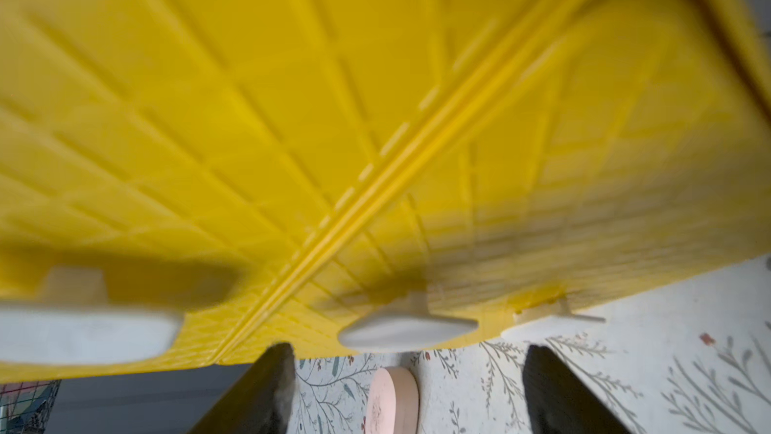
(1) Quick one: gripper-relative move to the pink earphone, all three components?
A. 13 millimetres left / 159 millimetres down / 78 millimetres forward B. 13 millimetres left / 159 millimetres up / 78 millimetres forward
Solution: A. 13 millimetres left / 159 millimetres down / 78 millimetres forward
